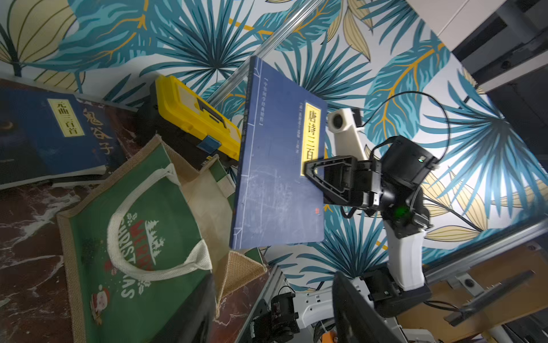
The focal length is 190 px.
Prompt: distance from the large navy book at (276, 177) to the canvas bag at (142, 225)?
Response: 22.1 cm

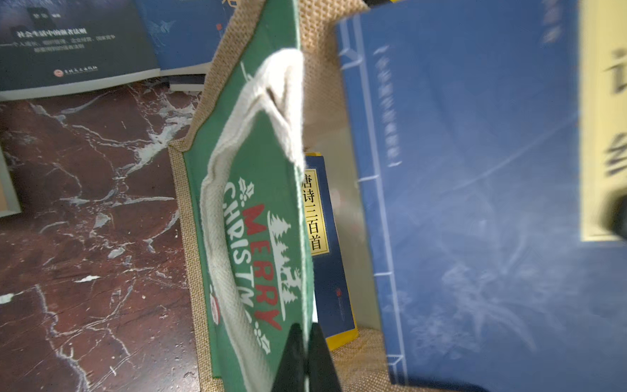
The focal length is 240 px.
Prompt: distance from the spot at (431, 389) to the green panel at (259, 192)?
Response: 14.0 cm

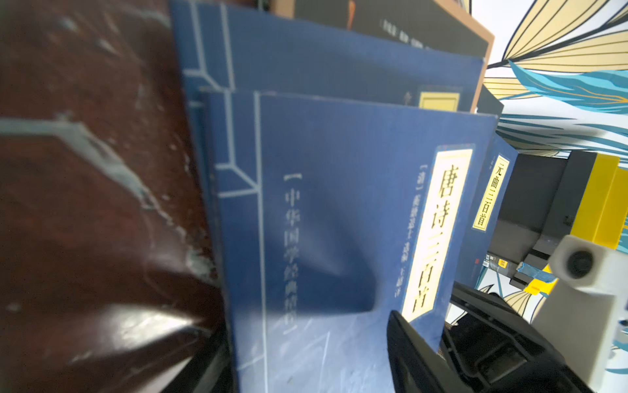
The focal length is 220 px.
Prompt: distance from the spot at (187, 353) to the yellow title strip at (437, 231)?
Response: 11.9 cm

